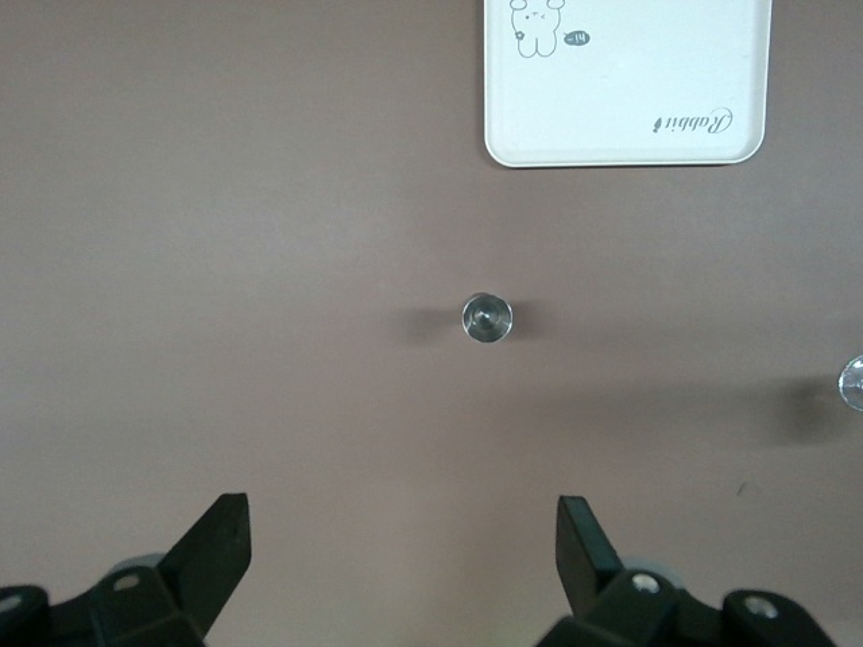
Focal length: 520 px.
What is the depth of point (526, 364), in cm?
62.1
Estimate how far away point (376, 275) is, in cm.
61.5
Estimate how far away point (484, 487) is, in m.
0.639
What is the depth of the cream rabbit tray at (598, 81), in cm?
57.6
